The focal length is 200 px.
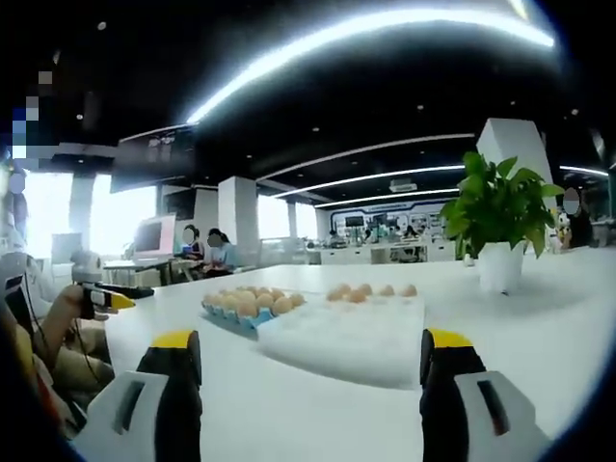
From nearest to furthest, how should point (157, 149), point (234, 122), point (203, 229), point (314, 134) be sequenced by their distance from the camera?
1. point (157, 149)
2. point (234, 122)
3. point (314, 134)
4. point (203, 229)

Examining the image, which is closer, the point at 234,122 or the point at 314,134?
the point at 234,122

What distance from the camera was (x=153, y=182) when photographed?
32.90 inches

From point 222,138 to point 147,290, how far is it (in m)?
3.174

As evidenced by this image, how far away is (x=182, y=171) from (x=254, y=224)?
4.294m

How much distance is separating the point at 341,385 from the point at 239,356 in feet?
0.526

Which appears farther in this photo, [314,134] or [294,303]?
[314,134]

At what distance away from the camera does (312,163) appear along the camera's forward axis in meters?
4.399

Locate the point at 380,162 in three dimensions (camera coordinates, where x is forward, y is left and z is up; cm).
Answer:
(443.0, -170.9, 163.8)

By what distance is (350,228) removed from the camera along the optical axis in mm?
5516

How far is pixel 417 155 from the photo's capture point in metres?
3.934

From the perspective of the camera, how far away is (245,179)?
15.905 ft

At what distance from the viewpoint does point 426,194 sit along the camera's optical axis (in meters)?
5.194

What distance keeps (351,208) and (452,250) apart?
409.7 centimetres

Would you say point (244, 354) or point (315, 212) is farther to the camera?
point (315, 212)

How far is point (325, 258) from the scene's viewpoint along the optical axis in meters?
3.066

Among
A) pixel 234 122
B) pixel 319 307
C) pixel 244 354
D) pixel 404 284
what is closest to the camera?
pixel 244 354

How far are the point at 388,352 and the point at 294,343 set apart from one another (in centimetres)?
12.5

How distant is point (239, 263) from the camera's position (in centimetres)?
252.5

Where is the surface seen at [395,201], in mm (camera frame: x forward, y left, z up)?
(5579, -2586, 897)

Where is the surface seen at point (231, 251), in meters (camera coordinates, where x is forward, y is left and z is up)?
(2.537, 1.002, -0.262)

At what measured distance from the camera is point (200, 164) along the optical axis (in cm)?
369.3

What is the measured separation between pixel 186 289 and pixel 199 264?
6.330 feet
